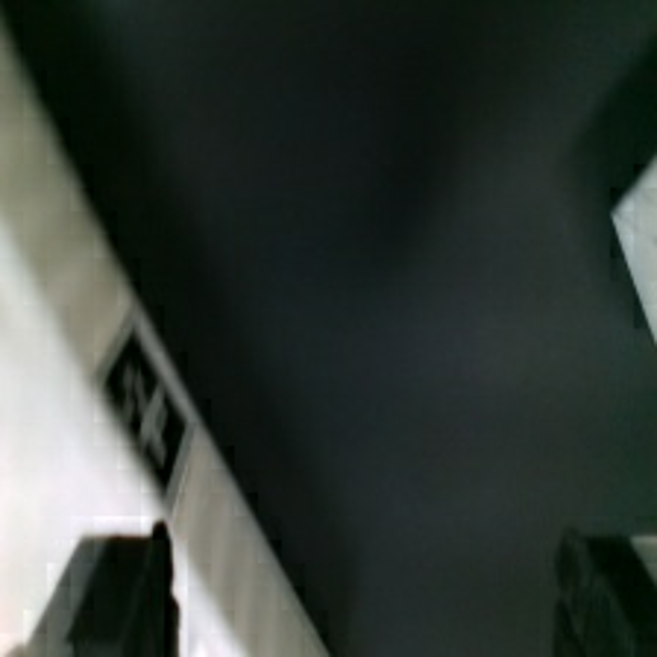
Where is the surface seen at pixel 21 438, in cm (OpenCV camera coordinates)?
(-8.5, 1.8, 12.6)

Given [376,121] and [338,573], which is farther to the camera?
[338,573]

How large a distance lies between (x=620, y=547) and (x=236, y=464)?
3.90 inches

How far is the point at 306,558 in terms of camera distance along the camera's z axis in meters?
0.15

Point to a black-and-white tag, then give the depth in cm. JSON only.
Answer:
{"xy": [148, 412], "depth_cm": 12.6}

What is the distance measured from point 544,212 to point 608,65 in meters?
0.03

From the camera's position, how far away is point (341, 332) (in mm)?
132

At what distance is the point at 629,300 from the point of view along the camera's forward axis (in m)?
0.14

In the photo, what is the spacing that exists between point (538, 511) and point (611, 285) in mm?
45

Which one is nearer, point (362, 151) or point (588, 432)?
point (362, 151)

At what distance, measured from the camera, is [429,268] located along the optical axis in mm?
131

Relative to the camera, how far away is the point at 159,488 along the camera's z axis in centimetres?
12.3

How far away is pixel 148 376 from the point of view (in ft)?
0.42

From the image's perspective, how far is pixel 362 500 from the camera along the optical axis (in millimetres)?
143

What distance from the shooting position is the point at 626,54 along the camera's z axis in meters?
0.12

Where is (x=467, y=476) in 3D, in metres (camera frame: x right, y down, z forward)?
(0.042, 0.027, 0.144)

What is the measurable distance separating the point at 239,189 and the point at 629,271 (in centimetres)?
11.3
